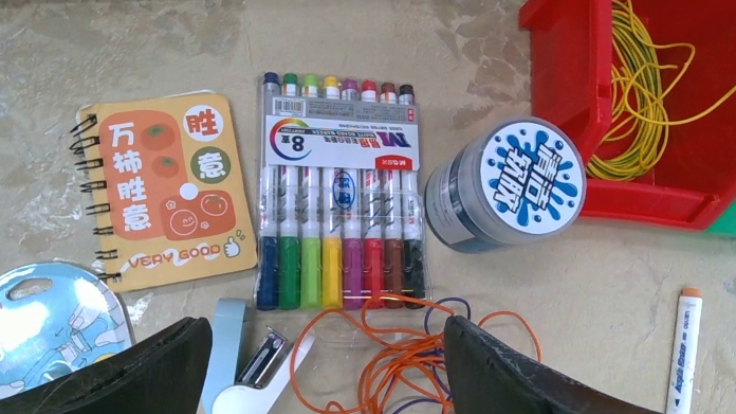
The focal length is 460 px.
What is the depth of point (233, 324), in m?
0.237
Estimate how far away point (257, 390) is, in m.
0.232
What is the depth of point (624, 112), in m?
0.323
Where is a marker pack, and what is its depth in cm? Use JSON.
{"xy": [341, 211], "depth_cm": 26.7}
